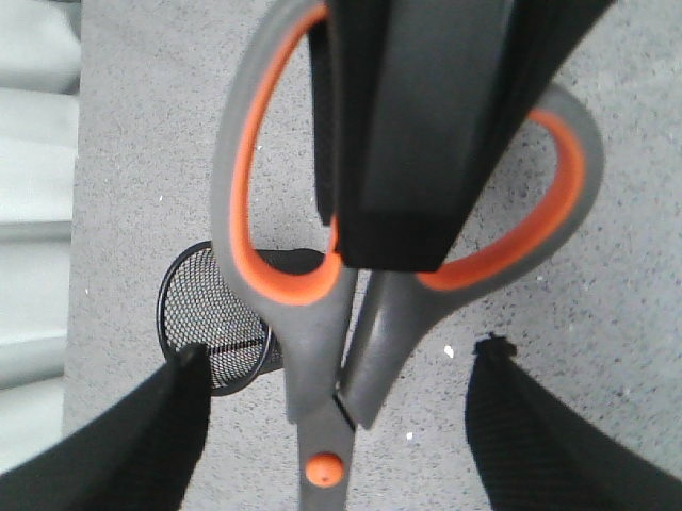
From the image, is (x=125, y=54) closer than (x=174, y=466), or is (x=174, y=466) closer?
(x=174, y=466)

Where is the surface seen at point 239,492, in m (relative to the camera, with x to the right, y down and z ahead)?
(-0.078, 0.197, 0.404)

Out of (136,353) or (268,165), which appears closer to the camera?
(268,165)

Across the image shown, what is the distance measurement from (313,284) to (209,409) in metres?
0.034

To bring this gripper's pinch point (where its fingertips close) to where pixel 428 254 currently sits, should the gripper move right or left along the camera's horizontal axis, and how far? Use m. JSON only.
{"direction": "right", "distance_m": 0.018}

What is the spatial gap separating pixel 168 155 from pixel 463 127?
406mm

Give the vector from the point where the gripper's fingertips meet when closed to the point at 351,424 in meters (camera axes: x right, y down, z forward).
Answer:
(0.003, 0.013, 0.013)

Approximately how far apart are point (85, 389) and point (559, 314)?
1.399ft

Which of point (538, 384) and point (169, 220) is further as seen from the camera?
point (169, 220)

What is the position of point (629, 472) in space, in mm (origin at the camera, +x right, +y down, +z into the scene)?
(38, 32, 70)

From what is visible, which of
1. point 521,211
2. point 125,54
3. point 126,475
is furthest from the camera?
point 125,54

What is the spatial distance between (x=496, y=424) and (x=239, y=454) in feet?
1.155

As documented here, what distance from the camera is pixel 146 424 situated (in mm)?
79

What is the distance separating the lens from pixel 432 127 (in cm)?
9.3

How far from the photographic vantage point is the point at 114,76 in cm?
49.7

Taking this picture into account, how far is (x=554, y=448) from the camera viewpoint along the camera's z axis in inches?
3.00

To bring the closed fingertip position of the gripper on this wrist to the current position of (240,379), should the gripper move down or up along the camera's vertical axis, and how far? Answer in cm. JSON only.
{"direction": "down", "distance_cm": 4.7}

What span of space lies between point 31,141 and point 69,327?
17.9cm

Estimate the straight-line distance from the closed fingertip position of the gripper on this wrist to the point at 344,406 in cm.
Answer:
1.4

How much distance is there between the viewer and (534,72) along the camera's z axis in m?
0.087

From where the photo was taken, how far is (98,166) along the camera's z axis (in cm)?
50.4

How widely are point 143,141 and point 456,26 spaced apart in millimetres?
442

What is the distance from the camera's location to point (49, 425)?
50.3 cm

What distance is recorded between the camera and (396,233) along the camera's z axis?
10.4cm

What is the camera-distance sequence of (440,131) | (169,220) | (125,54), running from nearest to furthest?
(440,131) < (169,220) < (125,54)

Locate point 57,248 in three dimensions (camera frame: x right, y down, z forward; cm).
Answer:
(-27.9, 1.4, 51.9)

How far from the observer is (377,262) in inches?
4.27
